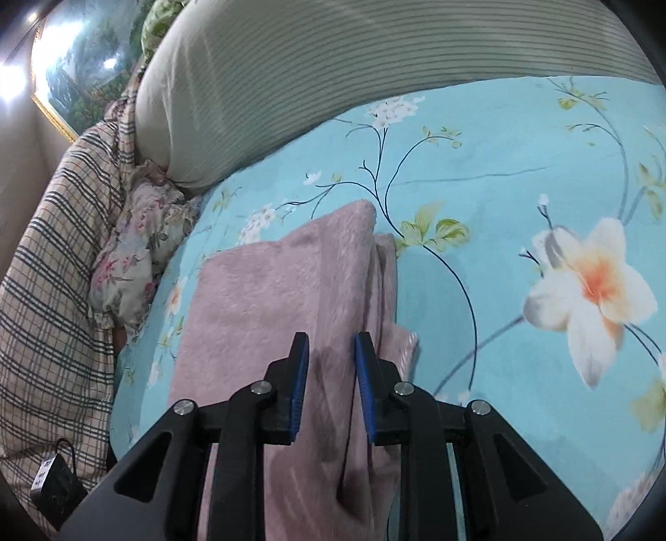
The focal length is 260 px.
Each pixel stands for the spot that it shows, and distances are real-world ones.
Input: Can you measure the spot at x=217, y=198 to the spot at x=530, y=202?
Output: approx. 50.7 centimeters
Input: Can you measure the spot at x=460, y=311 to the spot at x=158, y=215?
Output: approx. 62.2 centimeters
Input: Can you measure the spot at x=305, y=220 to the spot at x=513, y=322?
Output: approx. 22.5 centimeters
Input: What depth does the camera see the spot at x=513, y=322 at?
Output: approx. 12.0 centimeters
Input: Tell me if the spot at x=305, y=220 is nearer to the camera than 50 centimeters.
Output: yes
